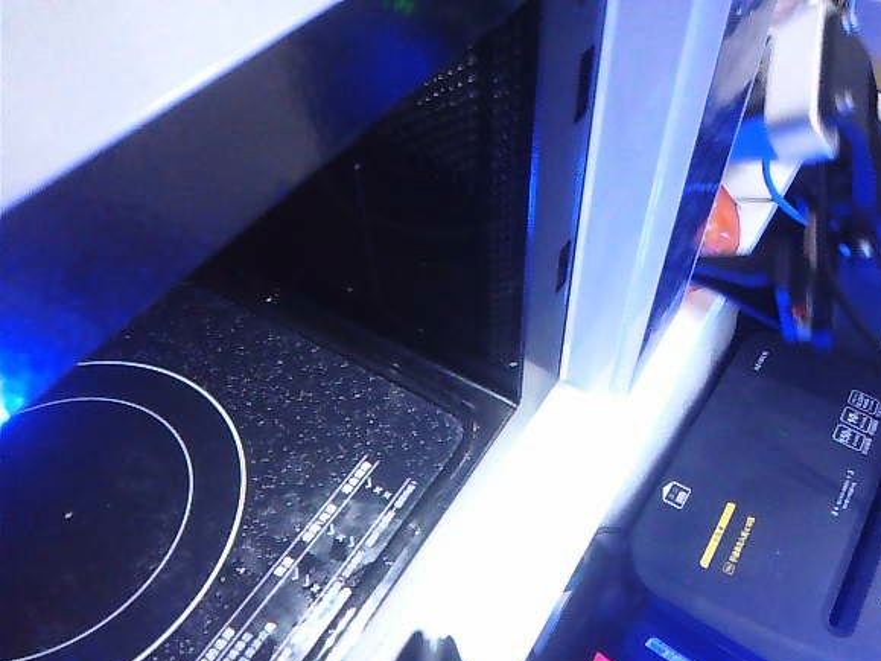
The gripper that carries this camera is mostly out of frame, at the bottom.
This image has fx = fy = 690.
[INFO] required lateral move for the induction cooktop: Left.
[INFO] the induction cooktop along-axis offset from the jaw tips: 15.5 centimeters.
